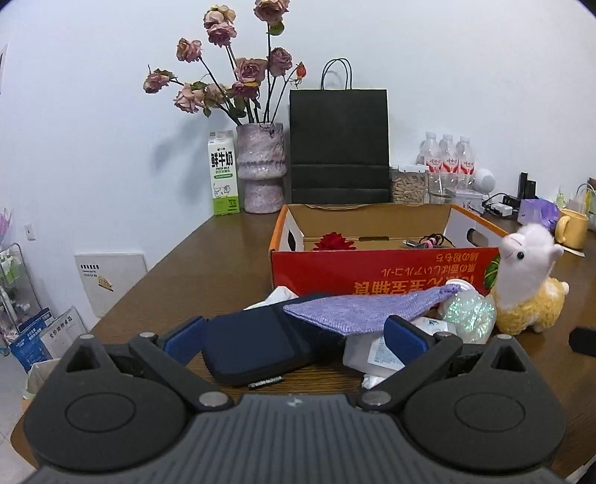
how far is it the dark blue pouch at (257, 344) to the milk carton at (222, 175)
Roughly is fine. Approximately 608 millimetres.
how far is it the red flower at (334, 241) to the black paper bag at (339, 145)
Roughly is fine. Approximately 353 millimetres.
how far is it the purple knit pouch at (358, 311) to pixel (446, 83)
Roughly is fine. Approximately 847 millimetres.
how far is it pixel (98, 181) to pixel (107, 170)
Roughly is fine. Approximately 66 millimetres.
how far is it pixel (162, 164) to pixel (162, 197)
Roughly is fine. Approximately 115 millimetres.
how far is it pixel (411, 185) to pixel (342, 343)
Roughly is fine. Approximately 593 millimetres.
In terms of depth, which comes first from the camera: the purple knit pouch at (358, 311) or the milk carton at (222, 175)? It looks like the purple knit pouch is nearer.
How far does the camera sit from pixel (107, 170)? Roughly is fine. Its depth is about 840 millimetres.
